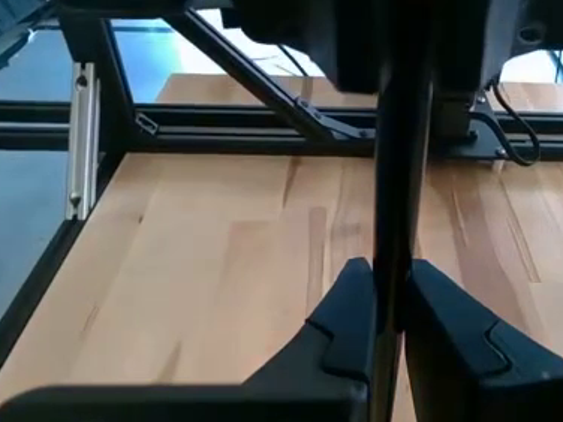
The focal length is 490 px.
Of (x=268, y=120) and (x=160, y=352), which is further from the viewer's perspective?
(x=268, y=120)

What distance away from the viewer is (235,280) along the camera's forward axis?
0.42m

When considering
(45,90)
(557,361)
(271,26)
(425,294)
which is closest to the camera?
(557,361)

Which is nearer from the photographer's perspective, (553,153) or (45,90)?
(553,153)

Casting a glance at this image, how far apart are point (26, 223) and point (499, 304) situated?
168.6cm

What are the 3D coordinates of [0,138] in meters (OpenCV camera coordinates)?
(-0.310, -0.082, 0.582)

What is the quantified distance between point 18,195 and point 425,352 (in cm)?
200.8

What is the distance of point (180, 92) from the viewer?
64.6cm

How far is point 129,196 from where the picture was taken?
0.51 m

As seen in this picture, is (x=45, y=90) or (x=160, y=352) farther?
(x=45, y=90)

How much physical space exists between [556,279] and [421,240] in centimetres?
12.0

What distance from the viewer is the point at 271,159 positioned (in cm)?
54.1

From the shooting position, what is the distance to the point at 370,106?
587 millimetres

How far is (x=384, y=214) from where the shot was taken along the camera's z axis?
3.40 inches

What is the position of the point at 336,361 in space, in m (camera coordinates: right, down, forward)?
(0.007, 0.019, 0.062)

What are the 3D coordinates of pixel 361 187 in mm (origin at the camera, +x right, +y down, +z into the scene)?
(84, -24, 497)

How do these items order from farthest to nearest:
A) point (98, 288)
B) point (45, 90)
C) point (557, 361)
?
point (45, 90) > point (98, 288) > point (557, 361)

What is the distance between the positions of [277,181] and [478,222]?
0.681 ft

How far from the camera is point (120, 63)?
1.677ft

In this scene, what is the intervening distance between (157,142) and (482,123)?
0.36m

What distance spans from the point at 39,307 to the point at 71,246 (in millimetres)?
67

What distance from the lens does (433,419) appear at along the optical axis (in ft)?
0.24

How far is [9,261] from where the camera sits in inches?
63.05
